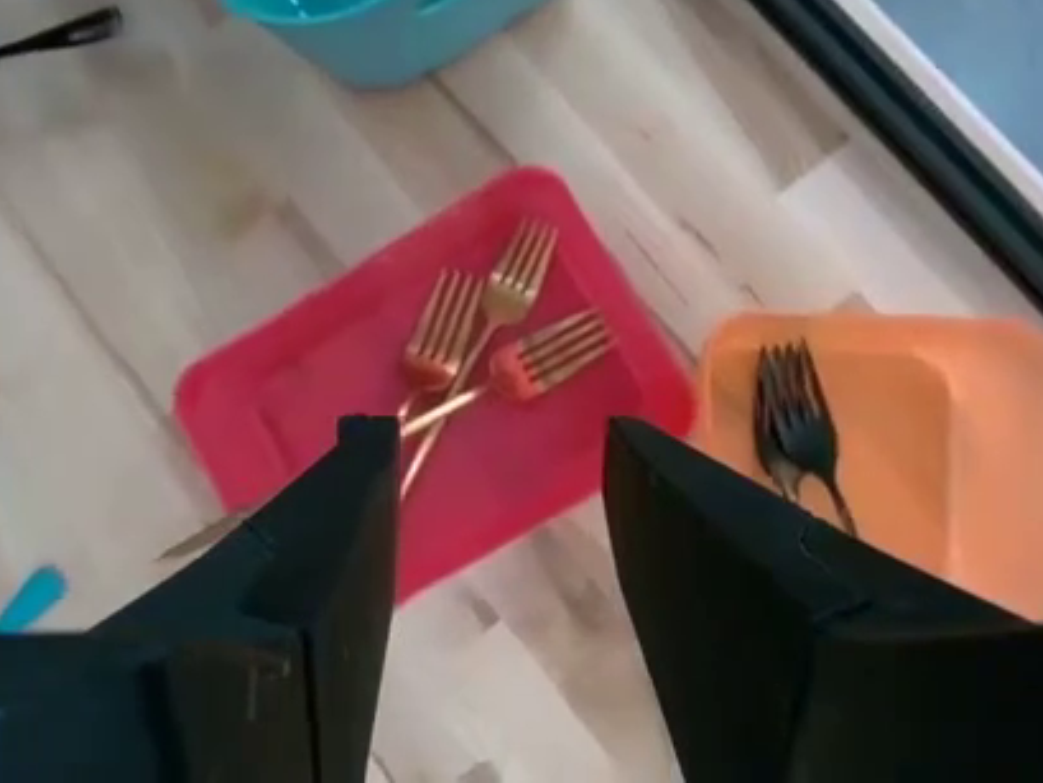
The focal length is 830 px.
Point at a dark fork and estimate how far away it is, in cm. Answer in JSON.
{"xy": [791, 417], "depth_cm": 35.8}
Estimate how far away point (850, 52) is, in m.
0.37
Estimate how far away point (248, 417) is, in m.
0.40
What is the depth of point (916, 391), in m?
0.36
